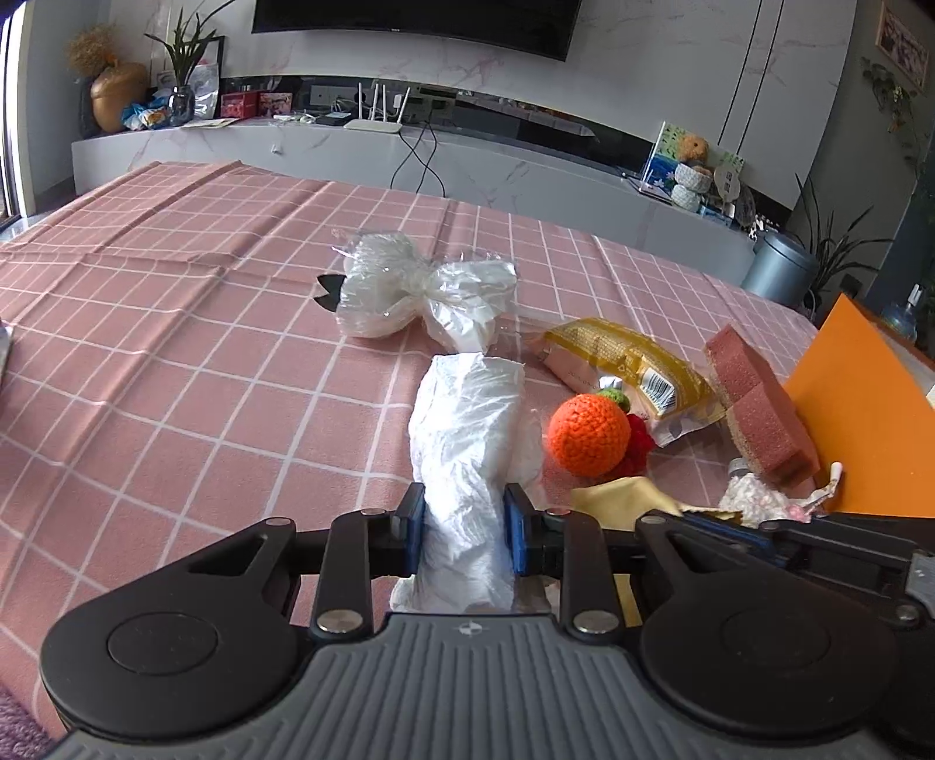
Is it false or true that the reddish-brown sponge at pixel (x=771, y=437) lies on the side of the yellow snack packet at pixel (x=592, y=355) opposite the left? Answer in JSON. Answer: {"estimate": "true"}
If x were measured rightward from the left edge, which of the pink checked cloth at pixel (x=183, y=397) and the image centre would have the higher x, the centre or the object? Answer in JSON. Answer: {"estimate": "the centre"}
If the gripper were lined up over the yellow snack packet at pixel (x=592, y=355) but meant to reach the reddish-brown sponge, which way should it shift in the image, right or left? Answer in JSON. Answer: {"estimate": "right"}
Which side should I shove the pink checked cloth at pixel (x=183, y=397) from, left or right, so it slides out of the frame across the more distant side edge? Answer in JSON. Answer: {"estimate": "left"}
